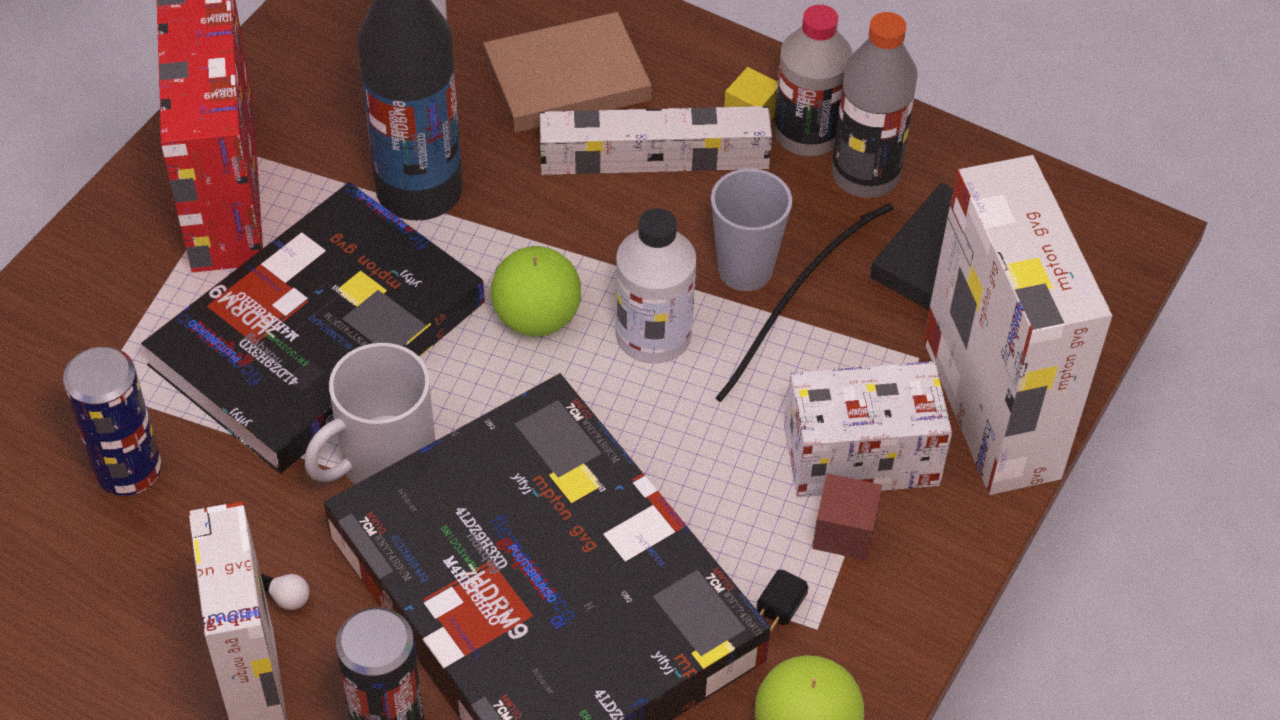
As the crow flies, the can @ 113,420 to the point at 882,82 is 0.68 m.
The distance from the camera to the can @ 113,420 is 1.65 m.
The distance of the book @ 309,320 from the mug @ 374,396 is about 0.10 m.
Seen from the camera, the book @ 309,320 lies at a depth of 1.80 m.
